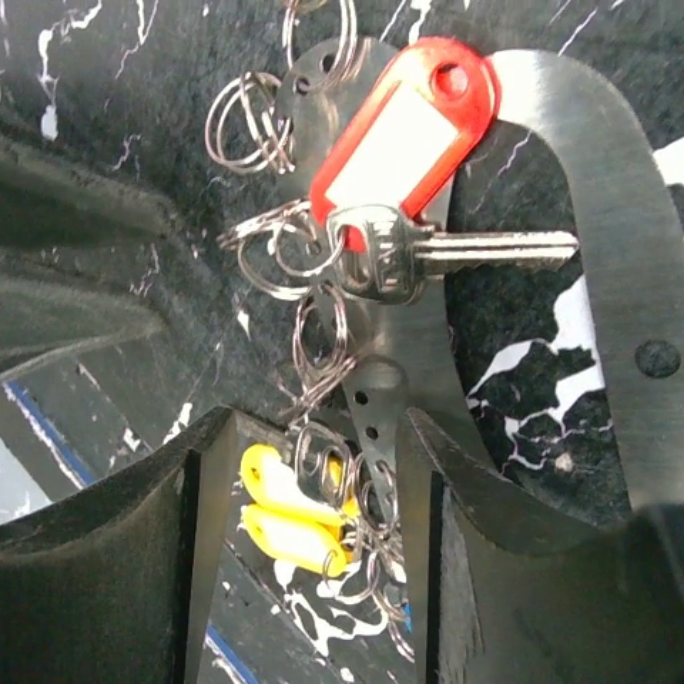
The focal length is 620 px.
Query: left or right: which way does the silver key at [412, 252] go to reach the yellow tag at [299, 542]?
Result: left
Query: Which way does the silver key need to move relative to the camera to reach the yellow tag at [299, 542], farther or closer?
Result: farther
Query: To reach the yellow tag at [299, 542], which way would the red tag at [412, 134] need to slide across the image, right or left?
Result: left
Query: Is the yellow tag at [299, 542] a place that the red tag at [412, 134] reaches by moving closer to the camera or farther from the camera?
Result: farther
